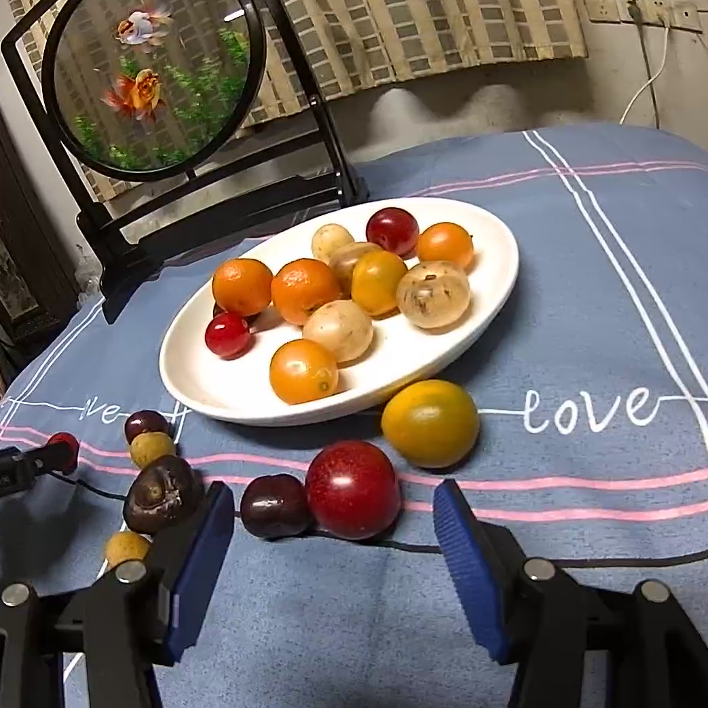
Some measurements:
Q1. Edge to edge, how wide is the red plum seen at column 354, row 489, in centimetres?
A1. 3.7 centimetres

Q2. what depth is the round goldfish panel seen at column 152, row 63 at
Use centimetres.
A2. 32.6 centimetres

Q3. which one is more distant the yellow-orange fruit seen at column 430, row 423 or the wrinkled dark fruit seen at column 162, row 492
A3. The wrinkled dark fruit

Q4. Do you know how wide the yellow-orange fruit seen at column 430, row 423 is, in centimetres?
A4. 4.0 centimetres

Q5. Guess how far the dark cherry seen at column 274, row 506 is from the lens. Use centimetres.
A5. 17.1 centimetres

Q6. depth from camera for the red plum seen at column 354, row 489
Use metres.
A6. 0.151 metres

